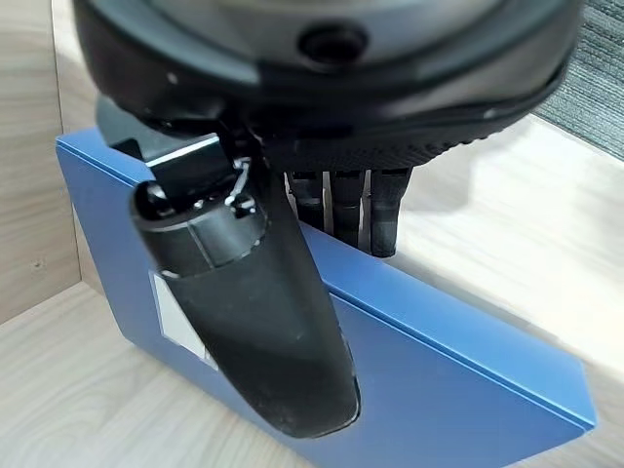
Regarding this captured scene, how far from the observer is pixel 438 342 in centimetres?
11.8

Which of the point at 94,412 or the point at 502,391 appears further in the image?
the point at 94,412

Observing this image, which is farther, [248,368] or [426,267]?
[426,267]

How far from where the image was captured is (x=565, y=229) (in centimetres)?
13.8

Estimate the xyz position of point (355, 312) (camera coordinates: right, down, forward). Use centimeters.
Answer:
(1.9, 2.9, 12.4)

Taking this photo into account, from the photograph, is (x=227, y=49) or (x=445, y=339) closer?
(x=227, y=49)

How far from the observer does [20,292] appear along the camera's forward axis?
0.30 metres

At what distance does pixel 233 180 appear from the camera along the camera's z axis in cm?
5.7

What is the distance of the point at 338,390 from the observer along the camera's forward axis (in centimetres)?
7.9

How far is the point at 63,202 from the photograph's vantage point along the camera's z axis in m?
0.29

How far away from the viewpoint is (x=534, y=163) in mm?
129

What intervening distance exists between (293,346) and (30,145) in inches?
11.86

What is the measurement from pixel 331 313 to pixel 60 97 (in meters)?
0.29

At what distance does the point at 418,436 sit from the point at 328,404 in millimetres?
112

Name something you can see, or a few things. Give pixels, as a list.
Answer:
- folder (468, 379)

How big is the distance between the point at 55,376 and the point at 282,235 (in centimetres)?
35.5

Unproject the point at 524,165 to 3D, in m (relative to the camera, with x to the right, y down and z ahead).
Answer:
(0.094, -0.034, 0.130)

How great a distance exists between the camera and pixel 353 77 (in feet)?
0.16
